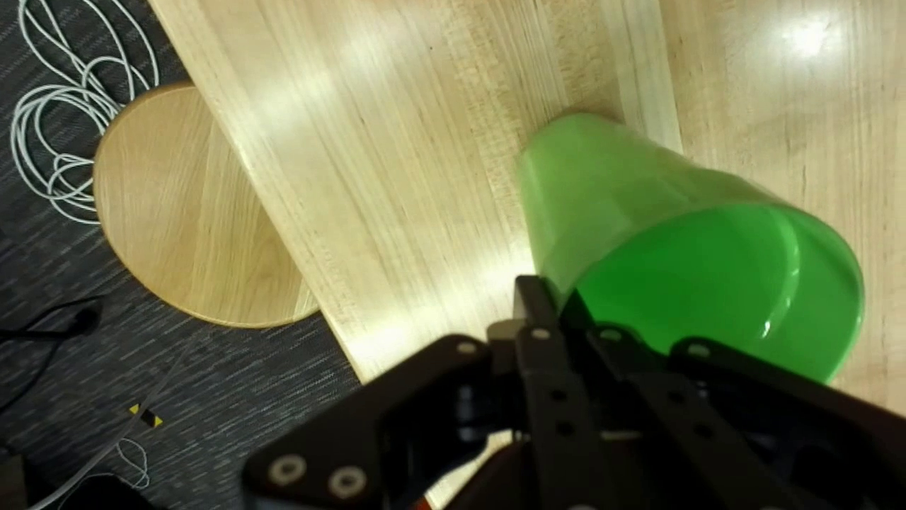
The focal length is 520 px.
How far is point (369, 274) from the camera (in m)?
0.329
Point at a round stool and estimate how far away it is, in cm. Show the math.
Position in the image: (198, 212)
Endpoints: (124, 109), (243, 328)
Span in the image = √((243 − 124)² + (328 − 109)²) = 249 px
Actual span ≈ 30.9 cm
Distance = focal length × actual span / span in the image = 520 × 30.9 / 249 = 64.5 cm
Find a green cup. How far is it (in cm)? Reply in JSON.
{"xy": [601, 177], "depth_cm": 17.5}
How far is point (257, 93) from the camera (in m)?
0.278
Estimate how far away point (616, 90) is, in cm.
27.3
